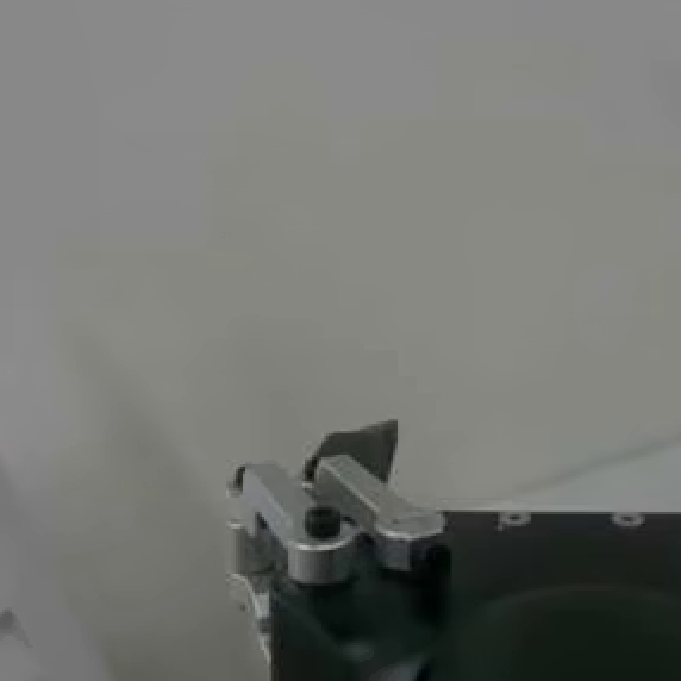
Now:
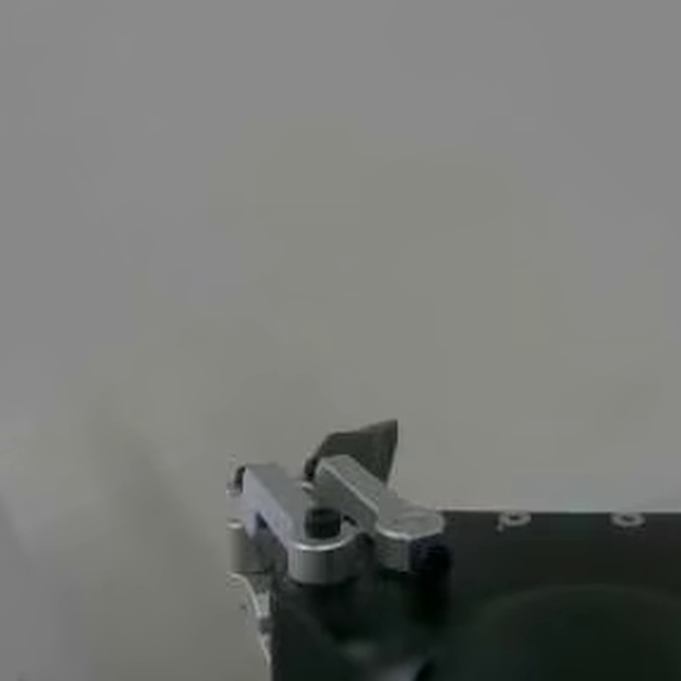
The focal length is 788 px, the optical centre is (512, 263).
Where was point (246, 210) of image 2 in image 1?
[234, 145]
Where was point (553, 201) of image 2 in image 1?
[546, 139]
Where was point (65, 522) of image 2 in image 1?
[52, 460]
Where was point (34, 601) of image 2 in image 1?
[20, 532]
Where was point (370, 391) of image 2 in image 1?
[359, 331]
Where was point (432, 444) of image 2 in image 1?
[421, 384]
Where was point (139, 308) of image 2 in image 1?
[125, 244]
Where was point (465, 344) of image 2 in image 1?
[455, 284]
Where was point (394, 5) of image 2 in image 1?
out of view
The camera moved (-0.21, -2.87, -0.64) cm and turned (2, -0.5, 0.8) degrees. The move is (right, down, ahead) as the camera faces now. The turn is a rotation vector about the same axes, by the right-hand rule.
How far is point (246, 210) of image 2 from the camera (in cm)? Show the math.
In image 1: (234, 145)
Lens distortion: small
With the camera's turn undone = (234, 145) rotated by (-2, 0.5, -0.8) degrees = (242, 177)
Shift in y = 177 - 210 = -33 px
Pixels from centre = 177 - 263 = -86 px
Depth = (focal length * move down - pixels from centre * move ahead) / shift = (788 * (-2.87) - (-86) * (-0.64)) / (-33) = (-2261.56 - 55.04) / (-33) = -2316.6 / (-33) = 70.2 cm
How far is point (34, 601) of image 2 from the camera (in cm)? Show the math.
In image 1: (20, 532)
Lens distortion: small
With the camera's turn undone = (20, 532) rotated by (-2, 0.5, -0.8) degrees = (27, 568)
Shift in y = 568 - 601 = -33 px
Pixels from centre = 568 - 263 = 305 px
Depth = (focal length * move down - pixels from centre * move ahead) / shift = (788 * (-2.87) - 305 * (-0.64)) / (-33) = (-2261.56 - (-195.2)) / (-33) = -2066.36 / (-33) = 62.6 cm
